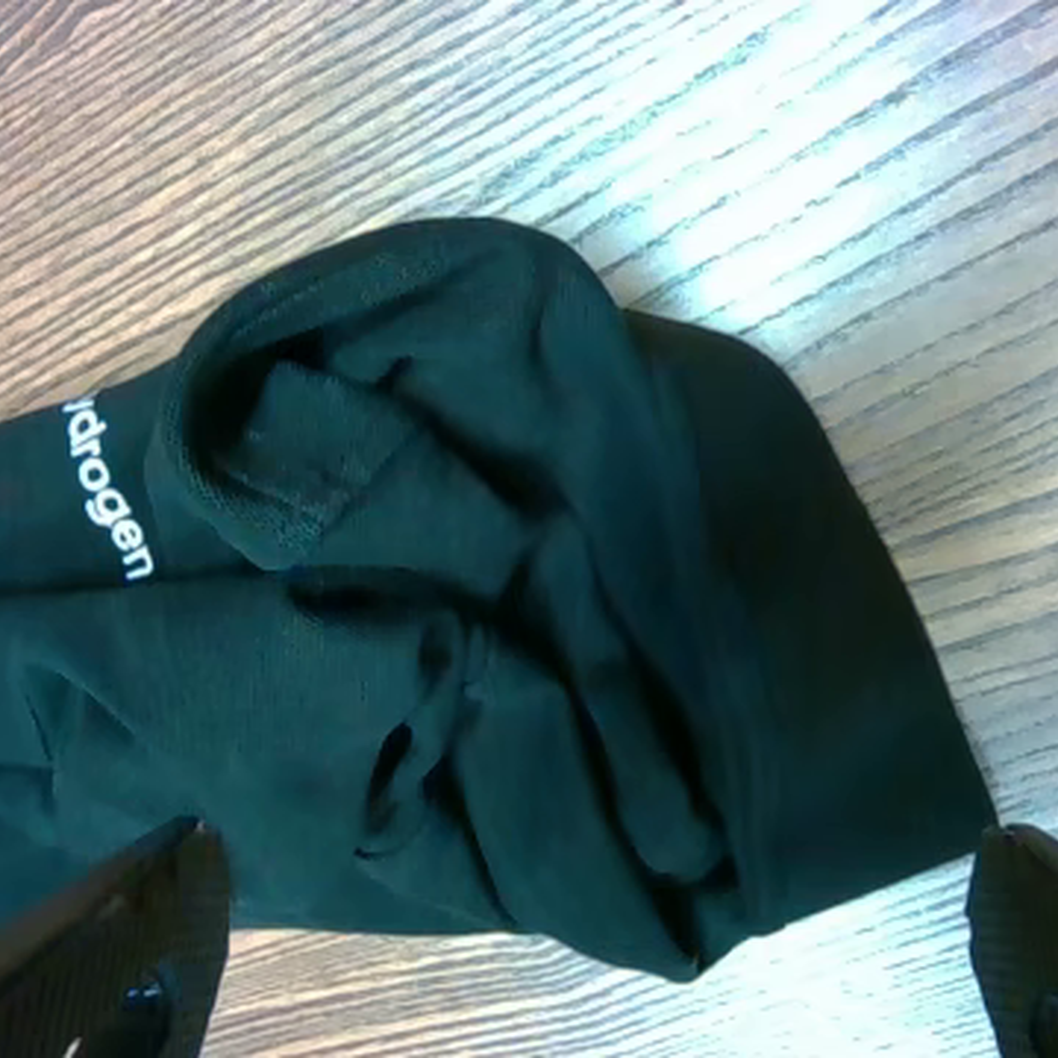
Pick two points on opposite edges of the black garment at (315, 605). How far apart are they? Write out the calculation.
Physical size ~ 17.8 cm
Edge pixels: (302, 262), (328, 926)
Size in pixels = sqrt((328 - 302)**2 + (926 - 262)**2) = 665 px
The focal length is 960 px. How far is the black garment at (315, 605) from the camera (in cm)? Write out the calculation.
Depth = focal length * physical size / size in pixels = 960 * 17.8 / 665 = 25.7 cm
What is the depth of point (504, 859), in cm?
24.3
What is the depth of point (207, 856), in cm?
9.2
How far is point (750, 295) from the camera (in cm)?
22.6
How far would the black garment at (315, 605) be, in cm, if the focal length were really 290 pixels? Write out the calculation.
Depth = focal length * physical size / size in pixels = 290 * 17.8 / 665 = 7.8 cm
